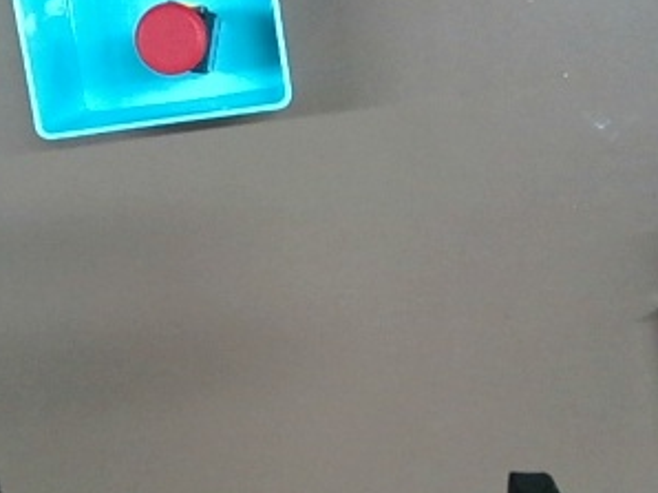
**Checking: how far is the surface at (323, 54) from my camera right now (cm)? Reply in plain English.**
The distance between the lens and the surface at (323, 54) is 52.6 cm.

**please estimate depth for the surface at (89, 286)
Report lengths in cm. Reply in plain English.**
Looking through the camera, the surface at (89, 286) is about 56.0 cm away.

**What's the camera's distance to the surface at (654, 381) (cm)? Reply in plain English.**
From the viewpoint of this photo, the surface at (654, 381) is 57.0 cm away.

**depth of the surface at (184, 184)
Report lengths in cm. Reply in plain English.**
As far as I can tell, the surface at (184, 184) is 54.5 cm from the camera.

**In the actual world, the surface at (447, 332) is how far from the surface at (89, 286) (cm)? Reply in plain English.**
From the surface at (447, 332) to the surface at (89, 286) it is 23.5 cm.

